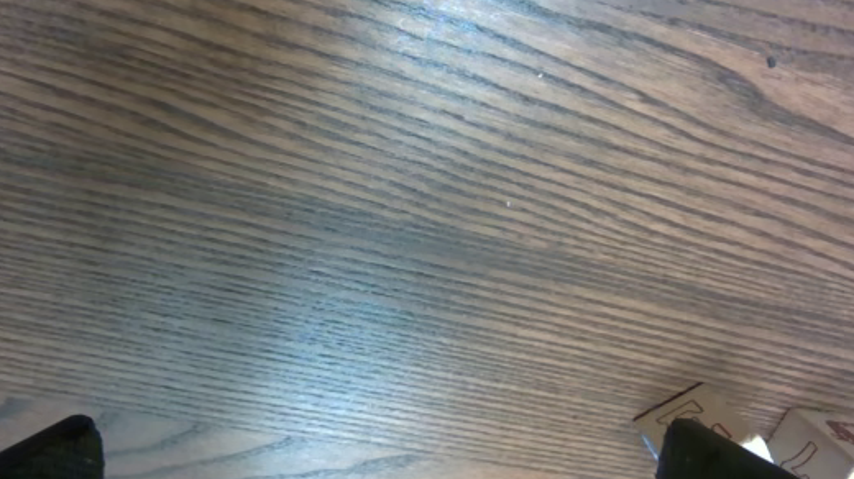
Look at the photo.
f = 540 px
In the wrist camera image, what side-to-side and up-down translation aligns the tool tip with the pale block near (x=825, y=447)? 16.9 centimeters to the right, 7.7 centimeters down
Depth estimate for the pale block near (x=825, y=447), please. 19.6 centimeters
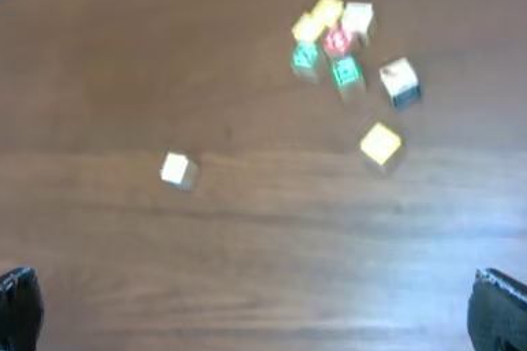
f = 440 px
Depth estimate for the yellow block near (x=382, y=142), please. 42.9 centimeters
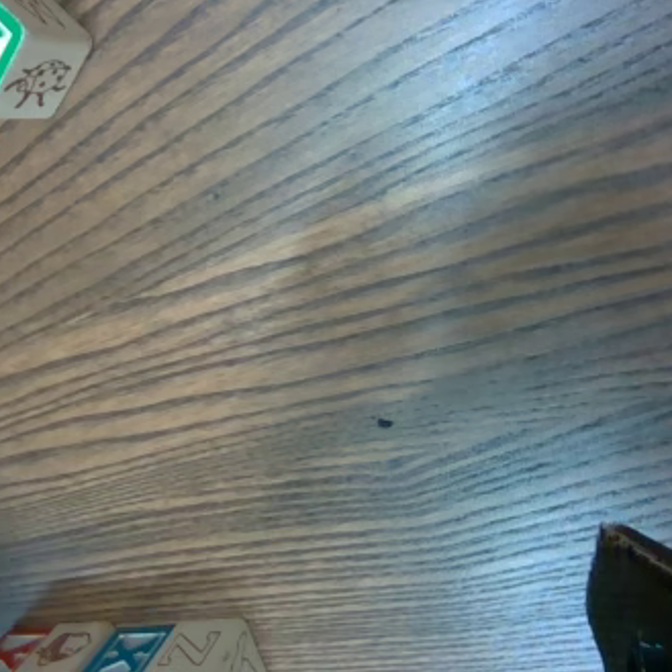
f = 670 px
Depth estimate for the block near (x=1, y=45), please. 17.0 centimeters
